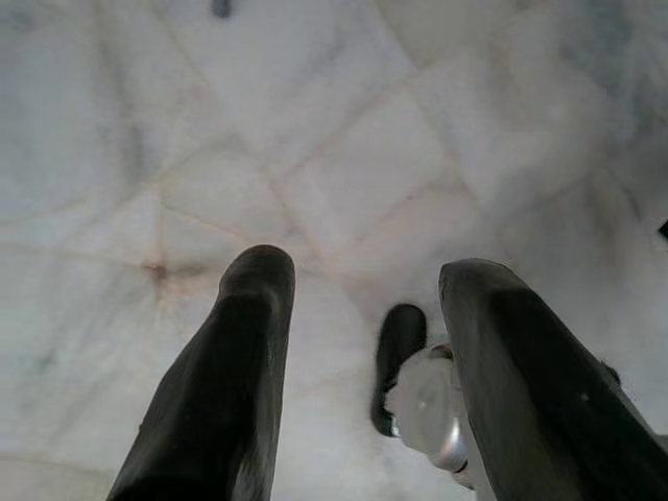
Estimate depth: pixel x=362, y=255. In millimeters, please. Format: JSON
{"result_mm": 648}
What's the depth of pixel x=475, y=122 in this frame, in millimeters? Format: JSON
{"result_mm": 653}
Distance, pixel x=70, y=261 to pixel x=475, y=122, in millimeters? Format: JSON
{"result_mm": 660}
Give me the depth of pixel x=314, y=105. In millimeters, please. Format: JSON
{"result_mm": 653}
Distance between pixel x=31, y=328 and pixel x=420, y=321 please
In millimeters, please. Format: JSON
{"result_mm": 592}
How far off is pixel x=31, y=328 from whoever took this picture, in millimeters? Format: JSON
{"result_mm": 649}
